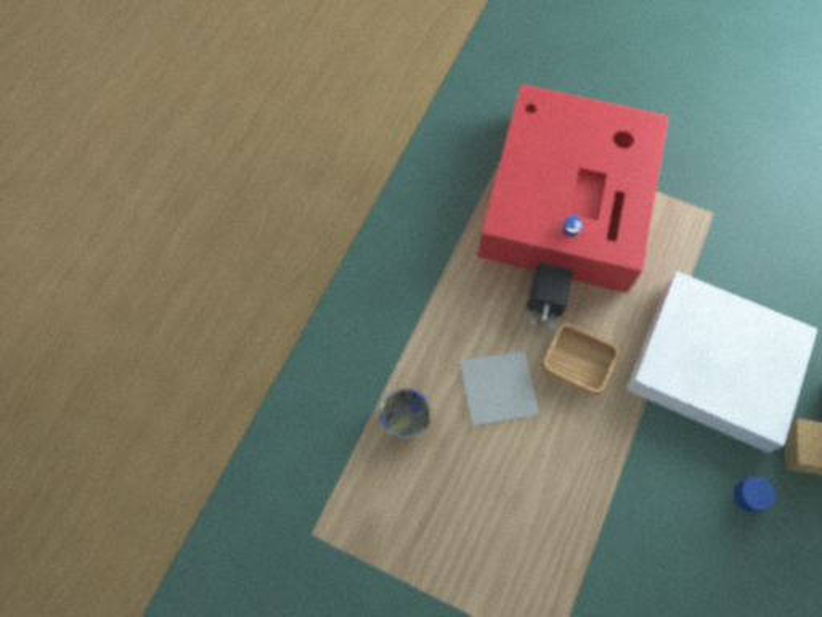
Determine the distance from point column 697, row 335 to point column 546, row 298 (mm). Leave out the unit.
165
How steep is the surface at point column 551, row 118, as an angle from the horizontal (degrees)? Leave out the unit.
0
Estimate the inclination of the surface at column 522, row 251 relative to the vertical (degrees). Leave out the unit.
1
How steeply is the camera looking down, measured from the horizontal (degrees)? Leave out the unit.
67
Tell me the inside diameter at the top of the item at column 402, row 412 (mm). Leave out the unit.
48
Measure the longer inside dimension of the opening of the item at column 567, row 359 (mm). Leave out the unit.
63
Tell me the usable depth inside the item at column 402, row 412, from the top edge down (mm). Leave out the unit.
21
